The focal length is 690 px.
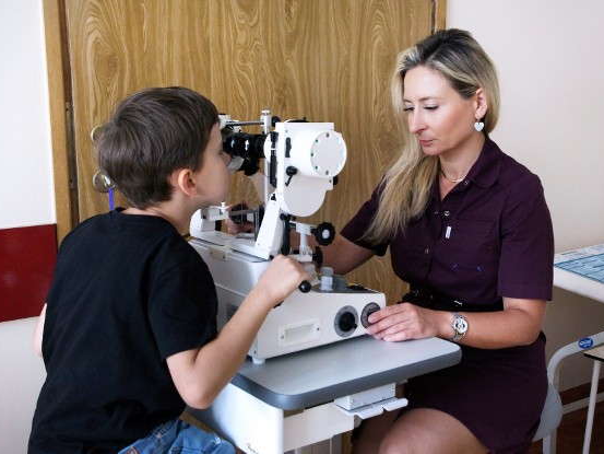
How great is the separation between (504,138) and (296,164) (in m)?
1.73

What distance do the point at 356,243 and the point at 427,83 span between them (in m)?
0.48

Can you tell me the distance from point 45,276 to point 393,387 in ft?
3.19

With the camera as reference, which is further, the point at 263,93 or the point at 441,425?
the point at 263,93

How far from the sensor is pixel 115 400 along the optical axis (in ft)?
3.67

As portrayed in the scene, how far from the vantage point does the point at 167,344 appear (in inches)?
42.2

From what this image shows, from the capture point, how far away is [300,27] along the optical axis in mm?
2124

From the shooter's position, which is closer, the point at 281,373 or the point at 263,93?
the point at 281,373

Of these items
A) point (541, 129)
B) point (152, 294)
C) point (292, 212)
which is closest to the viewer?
point (152, 294)

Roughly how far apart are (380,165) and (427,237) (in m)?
0.69

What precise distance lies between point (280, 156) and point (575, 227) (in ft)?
7.22

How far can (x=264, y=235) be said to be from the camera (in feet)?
4.36

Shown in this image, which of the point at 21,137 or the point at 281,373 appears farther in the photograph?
the point at 21,137

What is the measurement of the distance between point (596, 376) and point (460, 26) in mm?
1355

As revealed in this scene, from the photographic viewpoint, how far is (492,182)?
5.46ft

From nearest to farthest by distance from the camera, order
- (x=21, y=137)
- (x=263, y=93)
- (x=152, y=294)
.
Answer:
(x=152, y=294), (x=21, y=137), (x=263, y=93)

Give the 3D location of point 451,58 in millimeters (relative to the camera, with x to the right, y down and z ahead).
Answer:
(353, -397, 1629)

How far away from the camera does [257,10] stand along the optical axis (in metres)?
2.01

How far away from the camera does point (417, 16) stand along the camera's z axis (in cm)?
239

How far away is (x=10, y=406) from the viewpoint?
1.76 meters

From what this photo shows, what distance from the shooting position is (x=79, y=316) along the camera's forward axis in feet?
3.79

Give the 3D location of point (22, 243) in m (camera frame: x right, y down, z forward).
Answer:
(-0.71, 0.04, 1.72)

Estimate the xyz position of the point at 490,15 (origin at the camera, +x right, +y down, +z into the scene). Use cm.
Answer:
(71, -80, 261)
